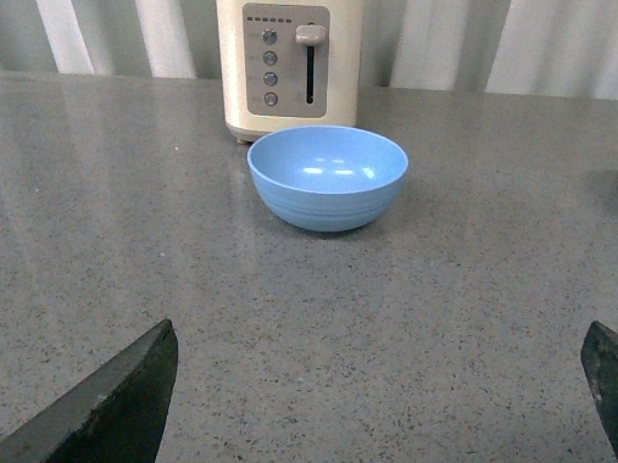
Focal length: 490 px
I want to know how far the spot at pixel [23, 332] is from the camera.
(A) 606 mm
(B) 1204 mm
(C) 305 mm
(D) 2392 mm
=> C
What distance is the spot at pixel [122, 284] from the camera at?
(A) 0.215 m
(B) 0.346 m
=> B
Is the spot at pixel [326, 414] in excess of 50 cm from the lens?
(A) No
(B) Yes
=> A
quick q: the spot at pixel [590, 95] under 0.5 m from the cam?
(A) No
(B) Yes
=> A
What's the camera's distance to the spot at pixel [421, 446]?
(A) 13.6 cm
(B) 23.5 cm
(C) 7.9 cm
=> B
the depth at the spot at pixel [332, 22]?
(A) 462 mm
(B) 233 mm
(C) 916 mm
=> A
